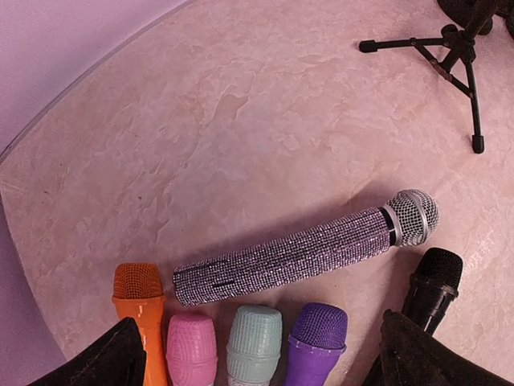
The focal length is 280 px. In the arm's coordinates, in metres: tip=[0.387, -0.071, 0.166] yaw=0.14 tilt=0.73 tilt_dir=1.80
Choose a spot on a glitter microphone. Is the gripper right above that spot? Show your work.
Glitter microphone: at (297, 253)
Spot straight below the gripper: (274, 295)
Error right in the image ≈ 0.020 m
Error up in the image ≈ 0.036 m
Image right, in the arm's axes = (cos(yaw), sin(yaw)) = (cos(0.14), sin(0.14)) = (0.990, 0.140)
Image up, in the arm's axes = (-sin(yaw), cos(yaw)) = (-0.140, 0.990)
Move = error right · image right + error up · image up = 0.020 · (0.990, 0.140) + 0.036 · (-0.140, 0.990) = (0.015, 0.038) m
Target = tip + move = (0.387, -0.071) + (0.015, 0.038) = (0.402, -0.033) m
Length of the move = √(0.015² + 0.038²) = 0.041 m
Lined up (within 0.02 m)? 0.041 ≥ 0.02, so no
